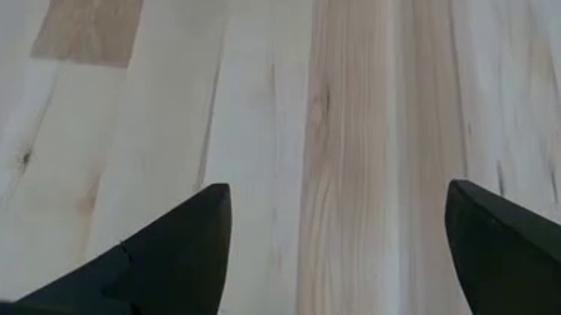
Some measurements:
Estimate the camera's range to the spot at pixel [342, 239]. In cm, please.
approximately 21.2 cm
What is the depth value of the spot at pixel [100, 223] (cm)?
approximately 20.7 cm
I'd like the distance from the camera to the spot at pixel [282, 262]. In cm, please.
approximately 20.7 cm
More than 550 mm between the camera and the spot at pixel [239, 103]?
no
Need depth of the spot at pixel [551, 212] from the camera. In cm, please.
approximately 22.4 cm
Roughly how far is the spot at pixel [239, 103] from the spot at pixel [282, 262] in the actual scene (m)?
approximately 0.076 m
